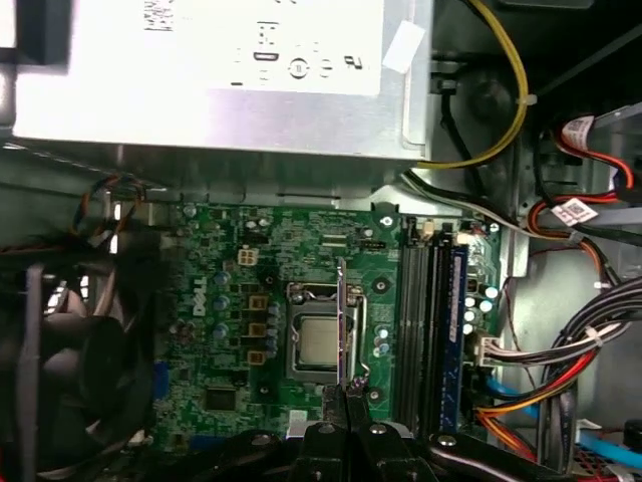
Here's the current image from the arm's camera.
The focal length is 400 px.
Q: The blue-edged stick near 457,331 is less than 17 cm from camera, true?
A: no
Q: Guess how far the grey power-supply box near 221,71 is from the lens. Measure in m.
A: 0.123 m
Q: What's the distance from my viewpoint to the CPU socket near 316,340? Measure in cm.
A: 26.4 cm
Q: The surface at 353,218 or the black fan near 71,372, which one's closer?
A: the black fan near 71,372
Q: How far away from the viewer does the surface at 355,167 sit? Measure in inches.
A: 5.8 in
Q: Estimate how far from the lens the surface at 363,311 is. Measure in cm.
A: 26.6 cm
